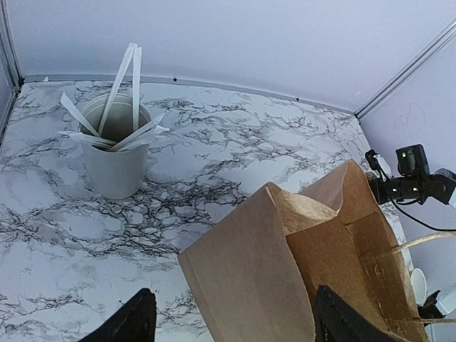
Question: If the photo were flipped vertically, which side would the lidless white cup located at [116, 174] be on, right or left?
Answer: Left.

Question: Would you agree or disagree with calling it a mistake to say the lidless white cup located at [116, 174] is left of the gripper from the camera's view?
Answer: Disagree.

